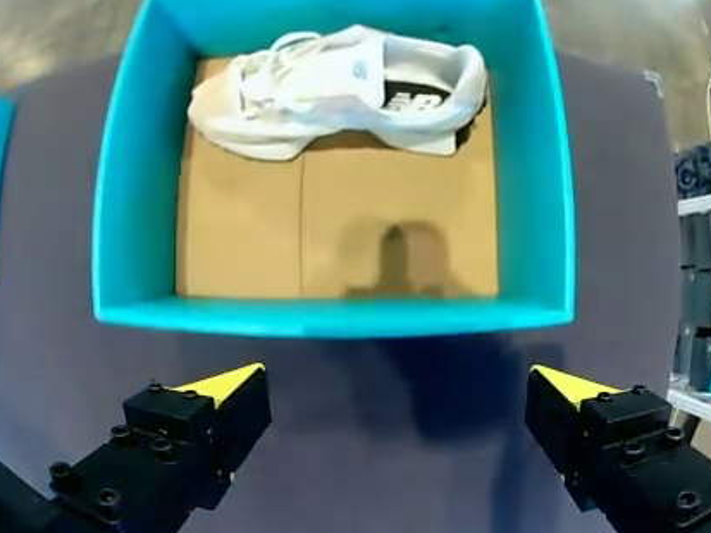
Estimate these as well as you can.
Prompt: How far is the spot at pixel [686, 57] from me, looking through this camera?
A. 45 inches
B. 86 inches
Response: A

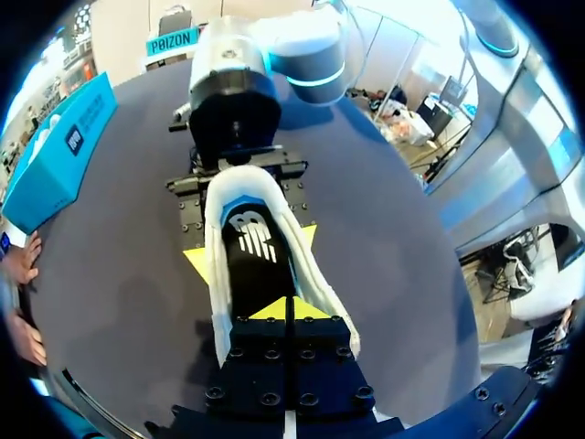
Prompt: How far is the black insole at [251, 250] from me, looking through this camera?
A. 2 inches
B. 1 inch
C. 6 inches
D. 3 inches
Response: C

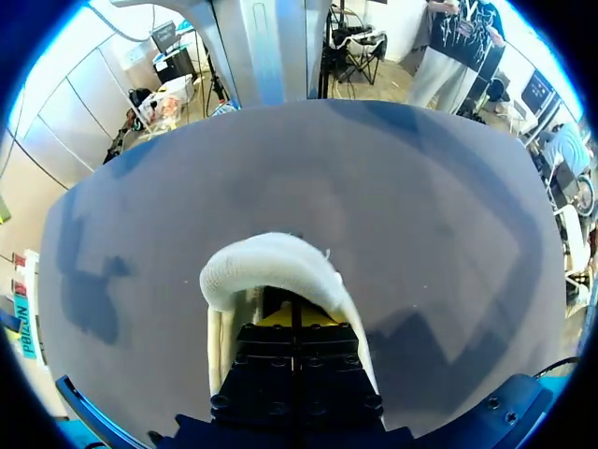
Prompt: How far is the heel collar at [271, 266] from me, looking through this camera?
A. 6 inches
B. 11 inches
C. 21 inches
D. 3 inches
Response: D

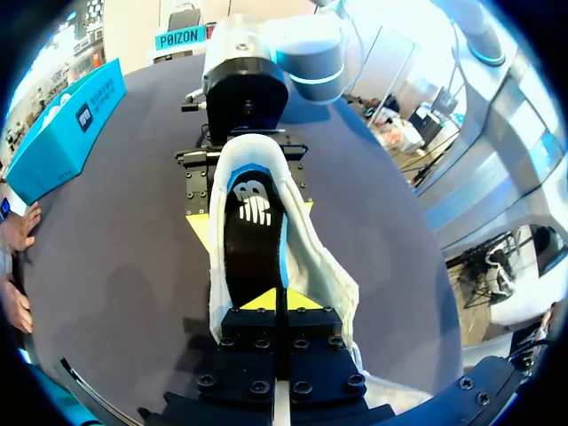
Prompt: How far is the spot at pixel [288, 87] from me, looking through this camera?
A. 9 inches
B. 16 inches
C. 29 inches
Response: B

